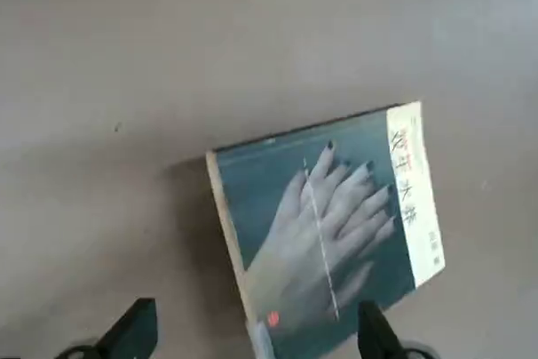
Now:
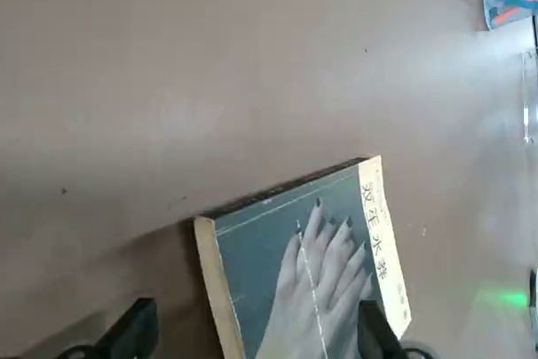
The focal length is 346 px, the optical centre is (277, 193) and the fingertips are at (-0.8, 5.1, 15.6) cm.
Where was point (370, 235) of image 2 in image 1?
[397, 181]
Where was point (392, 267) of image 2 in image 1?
[425, 214]
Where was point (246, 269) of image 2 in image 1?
[246, 194]
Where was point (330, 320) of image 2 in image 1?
[336, 249]
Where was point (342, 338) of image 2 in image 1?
[349, 266]
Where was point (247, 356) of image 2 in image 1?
[243, 259]
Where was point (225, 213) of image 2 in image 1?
[227, 148]
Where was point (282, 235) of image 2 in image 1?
[286, 170]
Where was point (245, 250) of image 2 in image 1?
[245, 179]
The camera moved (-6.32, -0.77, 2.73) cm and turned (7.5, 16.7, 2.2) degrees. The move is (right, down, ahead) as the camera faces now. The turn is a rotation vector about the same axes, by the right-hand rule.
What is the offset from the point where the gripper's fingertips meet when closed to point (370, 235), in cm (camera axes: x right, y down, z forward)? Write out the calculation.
Same point in image 1: (397, 181)
Lens distortion: small
Without the rotation = (397, 181) rotated by (-7.5, -16.7, -2.2) degrees = (292, 224)
Disparity in x = 292 − 370 = -78 px
Pixels from centre = 292 − 277 = 15 px
Depth = (focal length × move right − pixels from centre × move ahead) ÷ disparity = (346 × (-6.32) − 15 × 2.73) ÷ (-78) = (-2186.72 − 40.95) ÷ (-78) = -2227.67 ÷ (-78) = 28.6 cm
Right of the camera = (x − centre x) × depth ÷ focal length = (370 − 277) × 28.6 ÷ 346 = 7.7 cm
Down from the camera = (y − centre y) × depth ÷ focal length = (235 − 193) × 28.6 ÷ 346 = 3.5 cm
From the fingertips = (right, down, depth) − fingertips = (7.7, 3.5, 28.6) − (-0.8, 5.1, 15.6) = (8.5, -1.6, 13.0) cm
Between the fingers? no
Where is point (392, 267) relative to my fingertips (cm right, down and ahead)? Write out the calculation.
Same point in image 1: (425, 214)
Lens distortion: small
Without the rotation = (425, 214) rotated by (-7.5, -16.7, -2.2) degrees = (319, 253)
Disparity in x = 319 − 392 = -73 px
Pixels from centre = 319 − 277 = 42 px
Depth = (focal length × move right − pixels from centre × move ahead) ÷ disparity = (346 × (-6.32) − 42 × 2.73) ÷ (-73) = (-2186.72 − 114.66) ÷ (-73) = -2301.38 ÷ (-73) = 31.5 cm
Right of the camera = (x − centre x) × depth ÷ focal length = (392 − 277) × 31.5 ÷ 346 = 10.5 cm
Down from the camera = (y − centre y) × depth ÷ focal length = (267 − 193) × 31.5 ÷ 346 = 6.7 cm
From the fingertips = (right, down, depth) − fingertips = (10.5, 6.7, 31.5) − (-0.8, 5.1, 15.6) = (11.3, 1.6, 15.9) cm
Between the fingers? no
